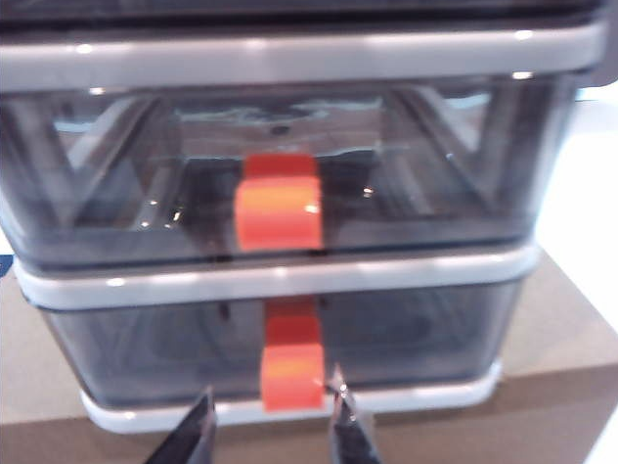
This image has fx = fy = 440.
Has the spot at pixel (45, 402) got more than 0.08 m of space between it and the camera?
Yep.

Depth-wise, which is further back, the spot at pixel (268, 447) or the spot at pixel (0, 107)? Tell me briefly.
The spot at pixel (268, 447) is the farther one.

What depth does the camera see the spot at pixel (61, 308) at? (Unit: m) Tell me briefly.
Maybe 0.119 m.

Compute the depth of the spot at pixel (46, 250) in camera coordinates. (Unit: m) Tell me briefly.
0.113 m.

Quick one: depth of the spot at pixel (188, 193)? (Unit: m) Tell me briefly.
0.108 m or so.

How far do you reckon the spot at pixel (45, 402) is from the spot at pixel (268, 447)? (Unit: m) Tell me briefly.
Around 0.076 m, point to point.

